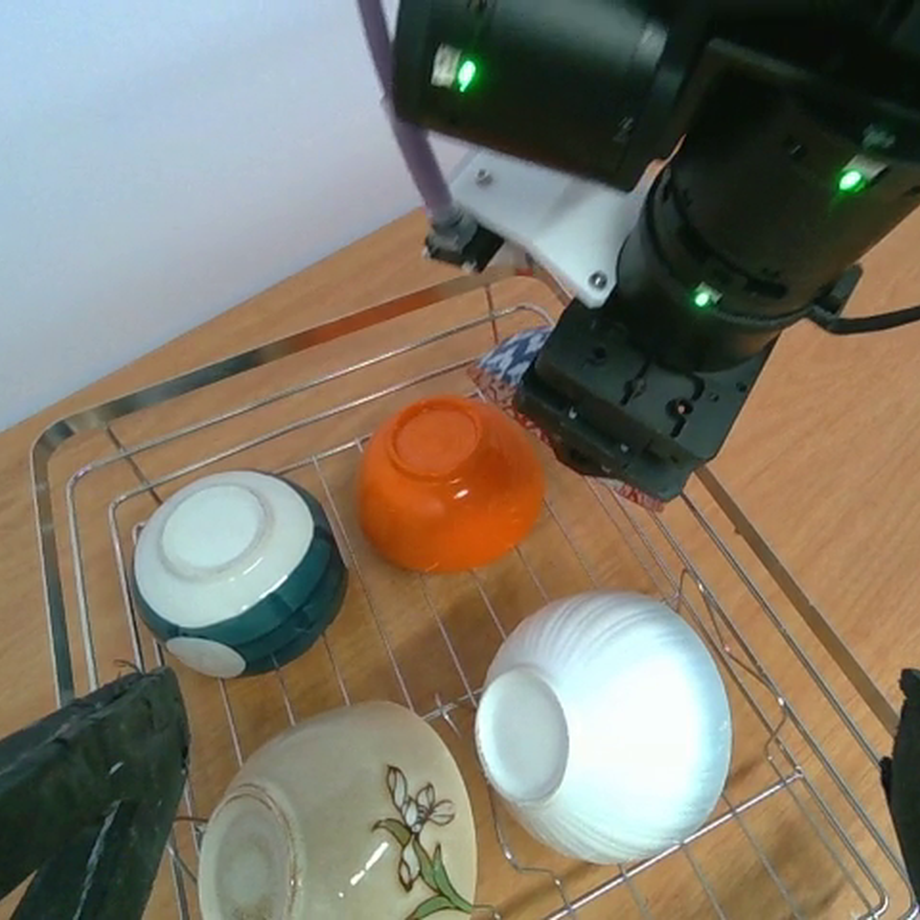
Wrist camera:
Measured horizontally, which side edge of the photo is a longer distance from the white bowl @ <602, 710>: right or left?
left
If air were blown at the white bowl @ <602, 710> from the outside inward toward the photo's middle, which way would the white bowl @ <602, 710> be pushed, left or right?
left
